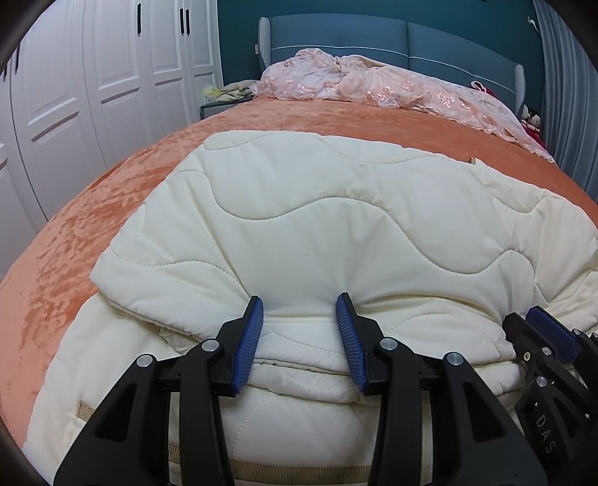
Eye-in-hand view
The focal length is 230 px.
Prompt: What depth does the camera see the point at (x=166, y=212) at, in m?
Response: The depth is 0.139 metres.

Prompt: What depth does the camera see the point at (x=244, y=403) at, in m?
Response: The depth is 0.073 metres.

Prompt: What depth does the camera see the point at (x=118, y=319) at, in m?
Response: The depth is 0.095 metres.

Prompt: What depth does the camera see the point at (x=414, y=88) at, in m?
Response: The depth is 0.793 metres.

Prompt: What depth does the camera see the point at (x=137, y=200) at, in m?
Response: The depth is 0.234 metres.

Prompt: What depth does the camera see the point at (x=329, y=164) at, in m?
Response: The depth is 0.149 metres.

